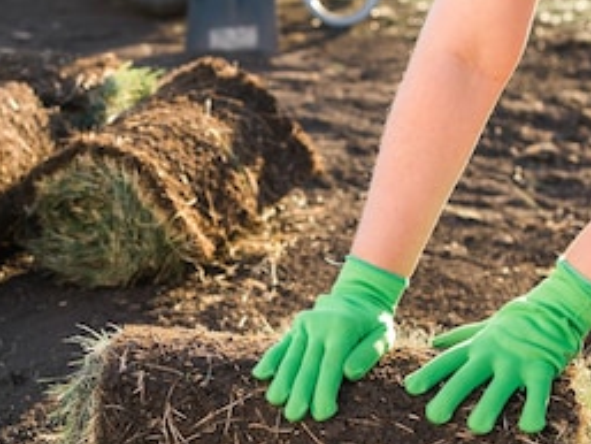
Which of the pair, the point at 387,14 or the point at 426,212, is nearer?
the point at 426,212

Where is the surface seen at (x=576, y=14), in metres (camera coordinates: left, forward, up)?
(-1.10, 5.56, 0.81)

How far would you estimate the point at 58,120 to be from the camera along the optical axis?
331 centimetres

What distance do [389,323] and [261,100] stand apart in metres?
1.49

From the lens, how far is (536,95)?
14.8 ft

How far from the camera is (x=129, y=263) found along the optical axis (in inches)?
113

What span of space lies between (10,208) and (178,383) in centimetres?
120

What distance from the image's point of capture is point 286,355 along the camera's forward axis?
6.16 feet

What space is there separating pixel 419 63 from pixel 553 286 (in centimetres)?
36

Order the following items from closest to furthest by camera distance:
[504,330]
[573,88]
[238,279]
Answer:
[504,330]
[238,279]
[573,88]

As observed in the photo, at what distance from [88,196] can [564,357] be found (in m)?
1.33

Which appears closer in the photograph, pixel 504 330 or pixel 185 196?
pixel 504 330

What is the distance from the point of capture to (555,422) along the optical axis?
1.82m

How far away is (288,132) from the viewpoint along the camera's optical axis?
340 cm

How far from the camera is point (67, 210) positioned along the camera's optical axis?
2.92m

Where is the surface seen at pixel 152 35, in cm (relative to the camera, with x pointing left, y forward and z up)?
(53, 523, 70)

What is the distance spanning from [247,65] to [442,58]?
2.92 metres

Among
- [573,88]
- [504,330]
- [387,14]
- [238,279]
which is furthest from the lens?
[387,14]

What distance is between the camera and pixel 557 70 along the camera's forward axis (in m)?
4.80

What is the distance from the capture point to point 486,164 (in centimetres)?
390

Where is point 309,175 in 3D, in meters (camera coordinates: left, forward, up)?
(-0.03, 3.50, 0.11)

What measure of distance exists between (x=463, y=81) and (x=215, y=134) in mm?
1227

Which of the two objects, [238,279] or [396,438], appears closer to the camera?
[396,438]
